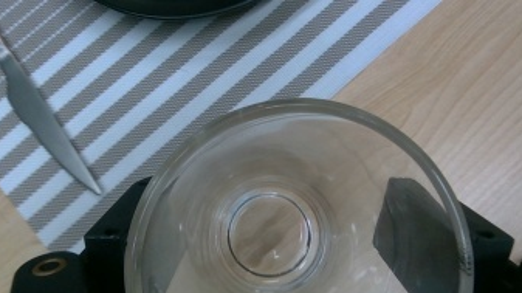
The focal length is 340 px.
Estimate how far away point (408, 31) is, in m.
0.217
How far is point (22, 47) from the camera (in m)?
0.232
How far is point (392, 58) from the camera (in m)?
0.216
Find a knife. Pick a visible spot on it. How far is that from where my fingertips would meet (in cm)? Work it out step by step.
Where the fingertips would meet: pixel (278, 208), depth ≈ 11.4 cm
Knife: pixel (37, 109), depth ≈ 22.4 cm
Forward = object depth - fingertip depth = 22.4 - 11.4 = 11.0 cm
Right of the fingertips ≈ -15.2 cm
Down from the fingertips ≈ -5.9 cm
Total distance = √(forward² + right² + down²) = √(11.0² + (-15.2)² + (-5.9)²) = 19.7 cm
